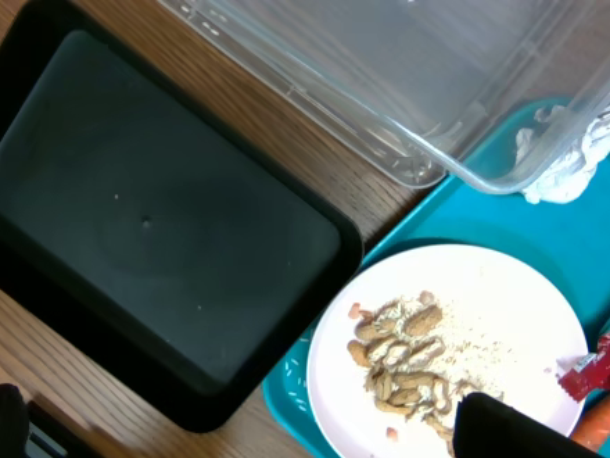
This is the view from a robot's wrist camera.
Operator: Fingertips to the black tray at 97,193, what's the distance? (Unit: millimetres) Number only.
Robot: 273
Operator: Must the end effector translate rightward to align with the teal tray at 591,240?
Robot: Yep.
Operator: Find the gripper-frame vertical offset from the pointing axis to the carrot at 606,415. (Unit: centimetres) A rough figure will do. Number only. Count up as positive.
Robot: -16
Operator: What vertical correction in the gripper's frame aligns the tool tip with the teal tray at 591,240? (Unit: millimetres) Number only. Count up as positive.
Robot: -55
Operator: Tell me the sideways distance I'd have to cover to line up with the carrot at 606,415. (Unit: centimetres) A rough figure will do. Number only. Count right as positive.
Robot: 25
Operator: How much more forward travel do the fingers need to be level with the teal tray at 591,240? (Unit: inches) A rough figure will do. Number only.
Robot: 8
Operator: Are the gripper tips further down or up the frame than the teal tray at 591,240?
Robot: Down.
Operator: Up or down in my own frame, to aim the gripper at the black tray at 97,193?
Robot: down
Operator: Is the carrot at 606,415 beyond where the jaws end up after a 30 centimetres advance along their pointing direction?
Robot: Nope.
